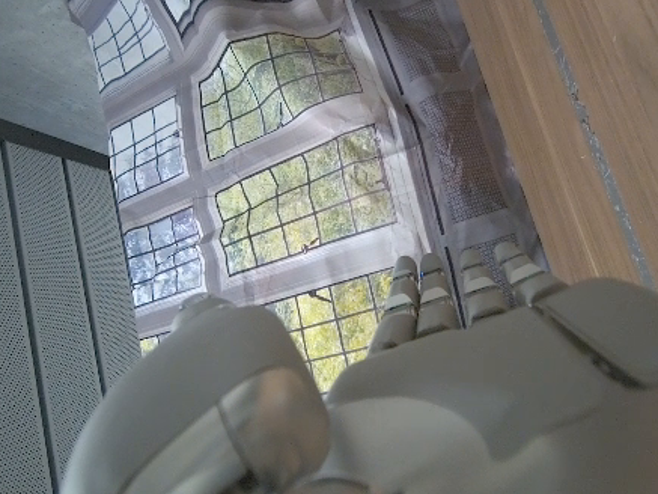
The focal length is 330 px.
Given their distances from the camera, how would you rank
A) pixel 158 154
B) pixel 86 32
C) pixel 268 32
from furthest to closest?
pixel 86 32 > pixel 158 154 > pixel 268 32

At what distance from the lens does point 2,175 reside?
129.9 centimetres

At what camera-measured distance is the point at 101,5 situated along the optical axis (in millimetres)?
875

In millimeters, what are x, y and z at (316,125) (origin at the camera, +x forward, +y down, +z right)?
(595, -193, -16)

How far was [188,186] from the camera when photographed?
741mm

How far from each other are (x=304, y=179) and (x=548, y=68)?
39.7 cm

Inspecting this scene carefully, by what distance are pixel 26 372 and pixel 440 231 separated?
1.324 m

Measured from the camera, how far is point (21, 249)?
127.8 cm

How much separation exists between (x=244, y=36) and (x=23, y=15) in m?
0.805

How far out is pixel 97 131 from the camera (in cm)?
149.8

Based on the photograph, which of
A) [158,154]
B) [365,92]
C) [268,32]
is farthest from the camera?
[158,154]

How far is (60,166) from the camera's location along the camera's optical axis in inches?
57.73

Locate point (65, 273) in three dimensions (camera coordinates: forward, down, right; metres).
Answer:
(1.359, 0.088, -0.922)

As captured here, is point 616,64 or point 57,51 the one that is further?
point 57,51

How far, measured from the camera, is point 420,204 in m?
0.535

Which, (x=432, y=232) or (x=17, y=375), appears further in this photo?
(x=17, y=375)

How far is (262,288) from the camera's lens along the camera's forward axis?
640 mm

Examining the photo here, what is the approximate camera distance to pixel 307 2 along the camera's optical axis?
2.223 ft

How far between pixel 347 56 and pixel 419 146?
0.734ft

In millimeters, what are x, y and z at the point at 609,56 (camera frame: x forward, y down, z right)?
(228, -135, 214)

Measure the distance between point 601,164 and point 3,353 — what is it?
152.3 centimetres

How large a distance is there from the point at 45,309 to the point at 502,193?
1.456 meters

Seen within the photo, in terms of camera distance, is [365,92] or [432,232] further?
[365,92]
